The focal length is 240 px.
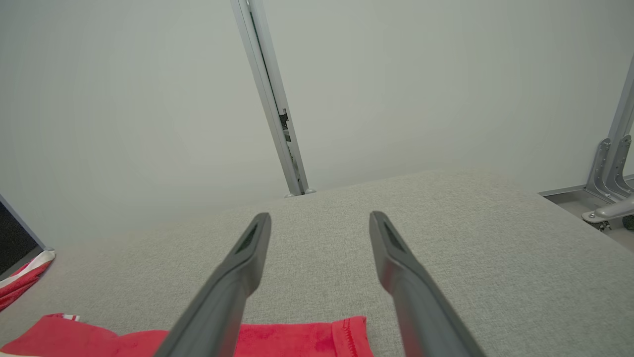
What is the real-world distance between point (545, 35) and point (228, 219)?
896mm

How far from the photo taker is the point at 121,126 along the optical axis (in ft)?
2.304

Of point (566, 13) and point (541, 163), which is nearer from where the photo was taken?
point (566, 13)

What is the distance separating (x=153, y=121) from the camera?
2.291 feet

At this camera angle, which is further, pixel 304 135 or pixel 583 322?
pixel 304 135

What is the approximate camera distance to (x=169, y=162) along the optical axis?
0.757m

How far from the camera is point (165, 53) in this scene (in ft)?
2.033

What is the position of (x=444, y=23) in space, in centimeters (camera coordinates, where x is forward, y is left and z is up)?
(59.2, -31.6, 43.4)

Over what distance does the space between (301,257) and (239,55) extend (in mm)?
570

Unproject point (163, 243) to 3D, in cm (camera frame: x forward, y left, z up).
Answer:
(43.5, 27.5, -8.1)

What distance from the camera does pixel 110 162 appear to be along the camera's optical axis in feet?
2.473

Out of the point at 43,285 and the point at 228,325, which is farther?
the point at 43,285

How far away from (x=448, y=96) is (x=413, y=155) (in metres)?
0.186

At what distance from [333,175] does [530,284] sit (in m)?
0.611

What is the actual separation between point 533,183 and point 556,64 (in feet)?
1.188

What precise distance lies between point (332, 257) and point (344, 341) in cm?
12.0

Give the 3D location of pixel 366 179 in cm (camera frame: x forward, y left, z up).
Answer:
(79.9, -16.3, 6.2)

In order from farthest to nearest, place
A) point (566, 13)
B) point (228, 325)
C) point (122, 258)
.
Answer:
1. point (566, 13)
2. point (122, 258)
3. point (228, 325)

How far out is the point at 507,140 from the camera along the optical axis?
2.389 feet

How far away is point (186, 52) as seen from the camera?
620 millimetres

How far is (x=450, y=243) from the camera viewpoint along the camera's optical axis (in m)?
0.293

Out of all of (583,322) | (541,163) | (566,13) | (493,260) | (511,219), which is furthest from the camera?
(541,163)

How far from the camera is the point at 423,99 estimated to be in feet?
2.234
